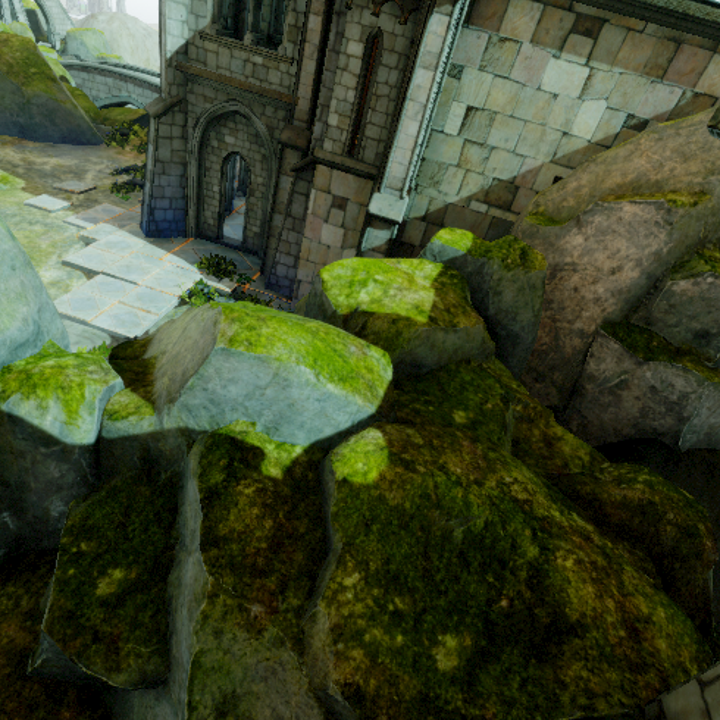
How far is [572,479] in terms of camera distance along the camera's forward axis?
5.69m

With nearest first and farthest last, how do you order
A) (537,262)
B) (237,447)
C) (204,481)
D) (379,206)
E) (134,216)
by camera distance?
(204,481), (237,447), (537,262), (379,206), (134,216)

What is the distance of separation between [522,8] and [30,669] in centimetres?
1266

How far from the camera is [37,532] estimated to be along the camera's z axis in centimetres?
482

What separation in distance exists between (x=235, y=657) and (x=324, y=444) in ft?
7.09

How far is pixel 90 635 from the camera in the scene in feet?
11.8

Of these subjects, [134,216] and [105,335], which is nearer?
[105,335]

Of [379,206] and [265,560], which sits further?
[379,206]

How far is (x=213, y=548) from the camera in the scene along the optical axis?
3.76 metres

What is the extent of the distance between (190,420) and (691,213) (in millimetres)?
8317

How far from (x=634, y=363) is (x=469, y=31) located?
7.28m

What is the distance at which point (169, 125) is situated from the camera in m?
13.8

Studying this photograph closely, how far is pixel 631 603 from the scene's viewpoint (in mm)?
3770

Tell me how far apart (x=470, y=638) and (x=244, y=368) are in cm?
309

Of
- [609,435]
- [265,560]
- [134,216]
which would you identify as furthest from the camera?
[134,216]

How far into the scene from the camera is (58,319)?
560 centimetres

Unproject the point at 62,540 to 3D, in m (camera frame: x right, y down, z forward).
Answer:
(-2.80, 1.70, 4.21)

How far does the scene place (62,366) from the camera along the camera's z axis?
4.75 m

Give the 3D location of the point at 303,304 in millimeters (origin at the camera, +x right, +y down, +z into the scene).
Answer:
(-995, -927, 8200)

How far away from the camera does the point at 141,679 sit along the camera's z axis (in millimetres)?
3595

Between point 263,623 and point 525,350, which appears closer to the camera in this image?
point 263,623

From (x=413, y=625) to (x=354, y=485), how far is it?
1182 millimetres

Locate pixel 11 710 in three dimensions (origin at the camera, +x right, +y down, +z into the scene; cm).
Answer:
(-305, 307, 379)
